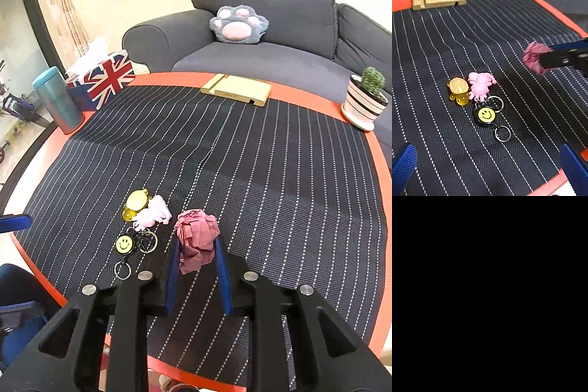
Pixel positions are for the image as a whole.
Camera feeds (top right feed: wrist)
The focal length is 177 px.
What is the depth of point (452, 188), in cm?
16.0
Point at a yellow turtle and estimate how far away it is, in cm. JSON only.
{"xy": [459, 87], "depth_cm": 22.2}
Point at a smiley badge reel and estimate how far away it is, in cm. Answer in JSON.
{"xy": [486, 115], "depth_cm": 20.6}
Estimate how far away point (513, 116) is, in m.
0.223
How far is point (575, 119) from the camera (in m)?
0.234
